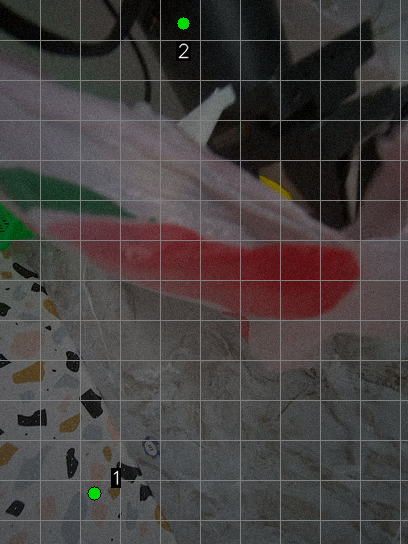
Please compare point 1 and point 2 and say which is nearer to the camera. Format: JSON {"value": "point 2"}
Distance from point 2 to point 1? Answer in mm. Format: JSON {"value_mm": 604}
